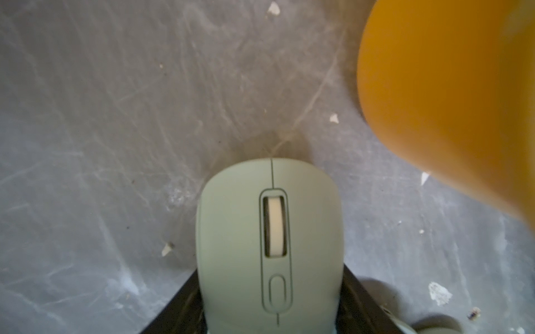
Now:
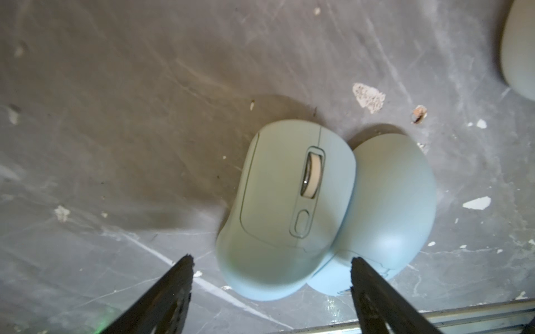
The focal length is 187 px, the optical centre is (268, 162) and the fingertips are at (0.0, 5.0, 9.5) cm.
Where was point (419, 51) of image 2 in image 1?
[486, 271]
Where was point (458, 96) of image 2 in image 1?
[507, 307]
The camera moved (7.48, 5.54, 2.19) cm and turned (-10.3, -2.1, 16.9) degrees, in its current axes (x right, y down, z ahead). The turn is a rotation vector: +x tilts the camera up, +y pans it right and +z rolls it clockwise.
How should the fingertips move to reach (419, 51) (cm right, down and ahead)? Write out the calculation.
Same point in image 1: (486, 271)
Lens distortion: small, but non-square pixels can throw off triangulation
Depth ≈ 9.9 cm
Right of the camera ≈ 8.0 cm
Down from the camera ≈ -5.5 cm
Offset = (right, down, depth) − fingertips = (8.0, -5.5, 9.9) − (0.0, 5.0, 9.5) = (8.0, -10.5, 0.4) cm
Between the fingers? no
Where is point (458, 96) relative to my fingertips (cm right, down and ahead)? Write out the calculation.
Same point in image 1: (507, 307)
Lens distortion: small, but non-square pixels can throw off triangulation
Depth ≈ 11.3 cm
Right of the camera ≈ 11.5 cm
Down from the camera ≈ -3.7 cm
Offset = (right, down, depth) − fingertips = (11.5, -3.7, 11.3) − (0.0, 5.0, 9.5) = (11.5, -8.7, 1.8) cm
Between the fingers? no
